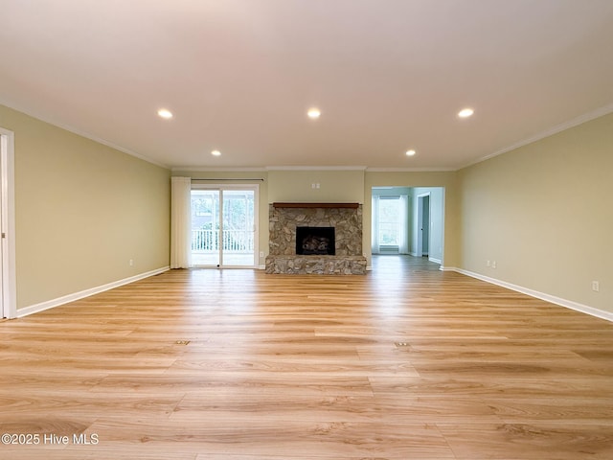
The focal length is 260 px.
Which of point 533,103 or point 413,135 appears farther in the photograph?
point 413,135

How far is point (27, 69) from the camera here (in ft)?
7.26

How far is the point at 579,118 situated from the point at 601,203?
1.09m

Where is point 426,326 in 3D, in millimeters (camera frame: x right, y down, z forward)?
(1271, 1018, 2760)

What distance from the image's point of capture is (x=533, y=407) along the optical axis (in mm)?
1530

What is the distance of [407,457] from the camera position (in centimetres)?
119

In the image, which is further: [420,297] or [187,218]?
[187,218]

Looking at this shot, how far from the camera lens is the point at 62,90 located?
101 inches

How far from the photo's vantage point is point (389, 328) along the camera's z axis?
2.70 meters

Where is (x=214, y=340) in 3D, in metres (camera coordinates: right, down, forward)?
(-0.84, 1.01, 2.38)

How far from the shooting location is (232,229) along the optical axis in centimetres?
639

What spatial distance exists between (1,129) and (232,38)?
2906mm

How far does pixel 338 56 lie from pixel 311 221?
171 inches

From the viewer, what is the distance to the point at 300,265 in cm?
578

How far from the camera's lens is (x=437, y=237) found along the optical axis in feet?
24.7

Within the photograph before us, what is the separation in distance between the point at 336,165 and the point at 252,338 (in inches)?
174

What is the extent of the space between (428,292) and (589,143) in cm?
274

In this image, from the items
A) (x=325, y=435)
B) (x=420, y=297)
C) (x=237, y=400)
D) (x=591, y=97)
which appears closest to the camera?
(x=325, y=435)

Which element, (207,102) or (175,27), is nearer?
(175,27)

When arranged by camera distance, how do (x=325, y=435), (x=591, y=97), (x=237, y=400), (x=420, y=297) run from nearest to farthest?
1. (x=325, y=435)
2. (x=237, y=400)
3. (x=591, y=97)
4. (x=420, y=297)

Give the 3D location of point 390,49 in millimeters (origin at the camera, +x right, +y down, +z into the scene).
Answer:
(619, -1333, 1926)

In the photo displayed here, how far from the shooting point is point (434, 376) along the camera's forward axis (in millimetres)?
1845

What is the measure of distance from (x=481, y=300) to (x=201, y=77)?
4.44m
